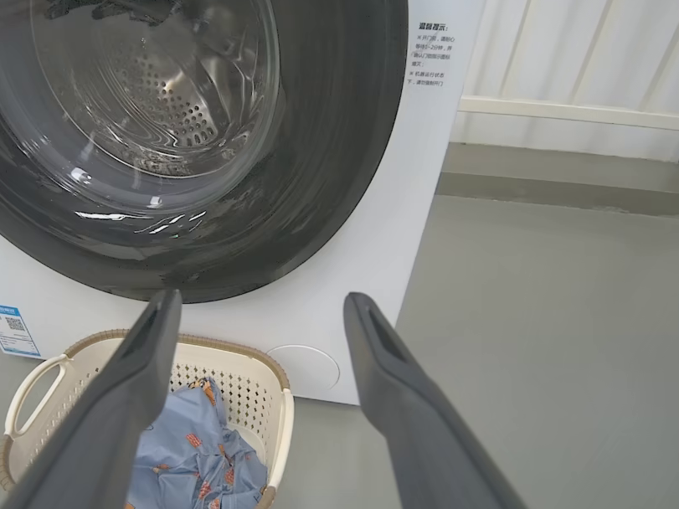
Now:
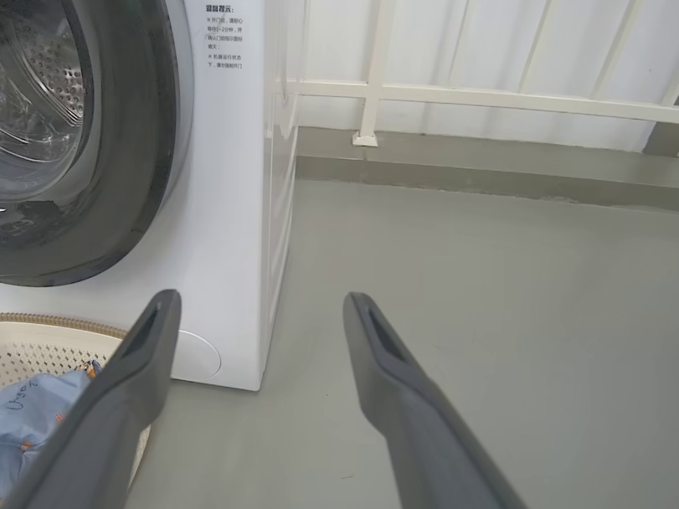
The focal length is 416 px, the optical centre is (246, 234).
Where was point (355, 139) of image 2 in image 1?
hidden
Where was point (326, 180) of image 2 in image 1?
hidden
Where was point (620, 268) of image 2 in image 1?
out of view
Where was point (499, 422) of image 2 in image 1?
[608, 429]
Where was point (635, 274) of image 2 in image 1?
out of view
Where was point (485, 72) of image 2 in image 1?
[535, 83]
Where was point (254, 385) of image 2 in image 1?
hidden
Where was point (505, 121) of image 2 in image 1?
[548, 131]
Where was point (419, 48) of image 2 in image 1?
[472, 59]
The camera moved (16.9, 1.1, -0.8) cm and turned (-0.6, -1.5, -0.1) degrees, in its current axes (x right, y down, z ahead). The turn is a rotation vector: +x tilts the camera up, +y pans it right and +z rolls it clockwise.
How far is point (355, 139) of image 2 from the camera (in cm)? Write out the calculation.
Match in image 1: hidden, so can't triangulate
Depth ≈ 112.1 cm
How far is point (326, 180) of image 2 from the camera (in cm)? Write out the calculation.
Match in image 1: hidden, so can't triangulate
Depth ≈ 112.2 cm
